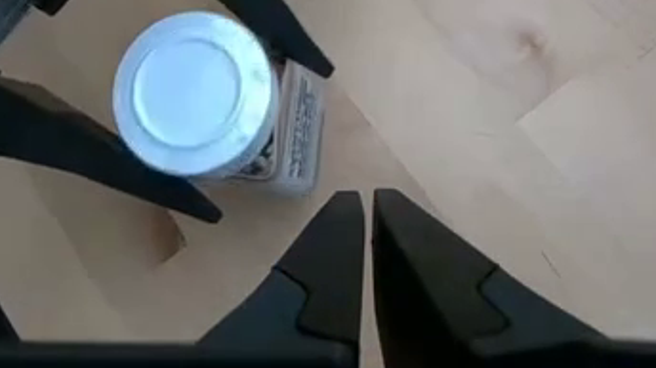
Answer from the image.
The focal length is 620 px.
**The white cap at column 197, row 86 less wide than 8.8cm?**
yes

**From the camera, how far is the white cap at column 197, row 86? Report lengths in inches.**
6.6in

